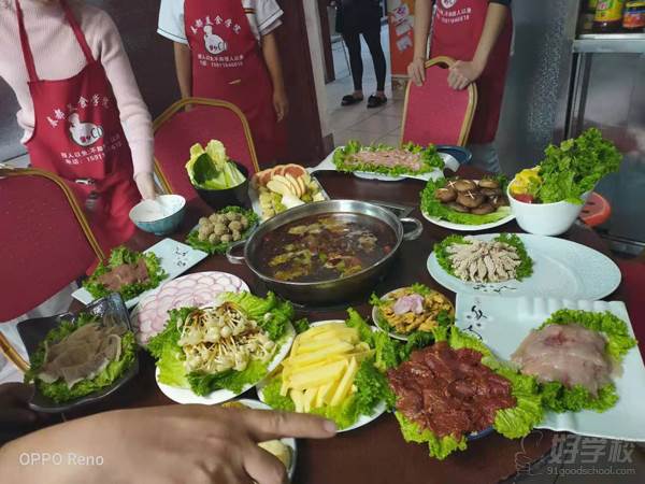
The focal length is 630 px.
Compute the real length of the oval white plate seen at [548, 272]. roughly 0.37m
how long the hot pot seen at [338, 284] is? roughly 0.37m
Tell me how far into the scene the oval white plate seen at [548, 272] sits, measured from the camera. roughly 1.26m
